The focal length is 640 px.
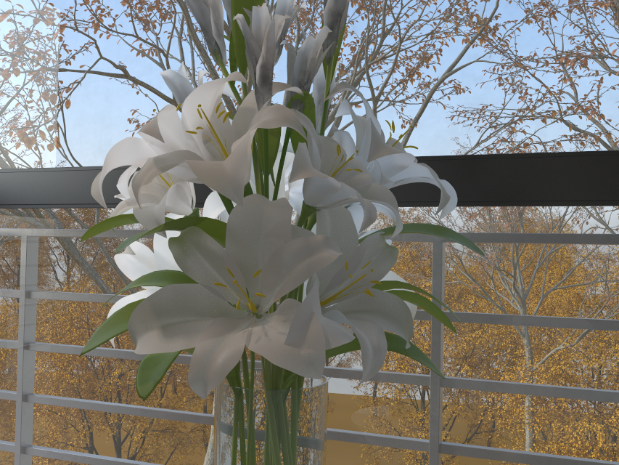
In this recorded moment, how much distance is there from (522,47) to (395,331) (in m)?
2.68

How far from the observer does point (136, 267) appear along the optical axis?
0.85 meters

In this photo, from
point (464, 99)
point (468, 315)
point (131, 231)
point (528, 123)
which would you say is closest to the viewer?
point (528, 123)

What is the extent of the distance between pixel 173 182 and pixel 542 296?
110 feet

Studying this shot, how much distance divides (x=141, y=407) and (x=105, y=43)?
118 inches

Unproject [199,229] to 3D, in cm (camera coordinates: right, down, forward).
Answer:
(-11, 0, 66)

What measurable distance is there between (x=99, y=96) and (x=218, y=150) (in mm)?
3404

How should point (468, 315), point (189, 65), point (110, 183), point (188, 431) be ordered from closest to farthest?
point (110, 183)
point (189, 65)
point (468, 315)
point (188, 431)

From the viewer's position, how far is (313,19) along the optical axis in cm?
1554

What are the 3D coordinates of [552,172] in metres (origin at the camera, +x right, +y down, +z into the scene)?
(0.42, -0.10, 1.12)

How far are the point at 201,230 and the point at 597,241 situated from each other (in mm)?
4376

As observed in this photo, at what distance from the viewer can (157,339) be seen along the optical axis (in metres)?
0.62

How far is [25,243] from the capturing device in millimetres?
6045

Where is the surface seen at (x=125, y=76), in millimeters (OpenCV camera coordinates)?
(-3277, -2767, 11516)

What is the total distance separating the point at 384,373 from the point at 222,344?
439 cm

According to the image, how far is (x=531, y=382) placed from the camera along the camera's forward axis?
30897mm

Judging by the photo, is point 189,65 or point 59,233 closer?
point 189,65

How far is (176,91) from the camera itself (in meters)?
0.88

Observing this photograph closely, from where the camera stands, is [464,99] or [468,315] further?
[468,315]

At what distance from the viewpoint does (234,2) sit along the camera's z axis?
74 cm

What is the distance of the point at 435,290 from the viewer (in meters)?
4.86

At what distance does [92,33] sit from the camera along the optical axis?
3.85 m

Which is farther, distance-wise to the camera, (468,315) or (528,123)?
(468,315)
